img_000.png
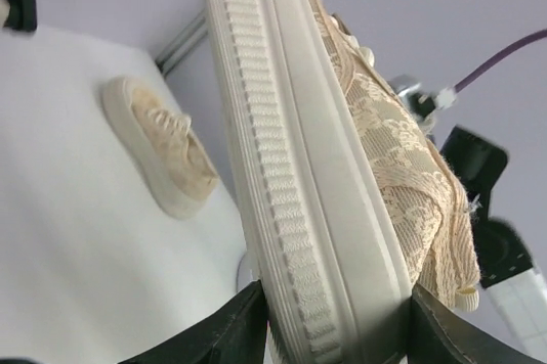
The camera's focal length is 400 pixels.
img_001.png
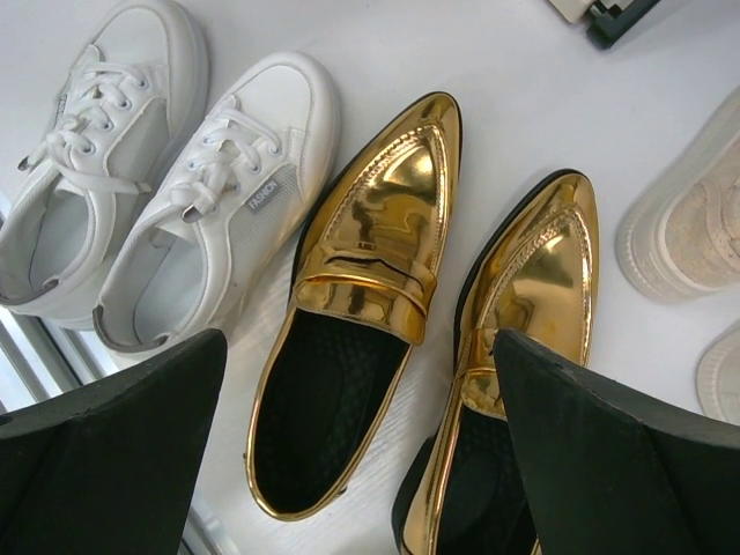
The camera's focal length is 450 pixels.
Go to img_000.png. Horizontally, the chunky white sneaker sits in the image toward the left.
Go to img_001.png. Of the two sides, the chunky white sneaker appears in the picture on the left.
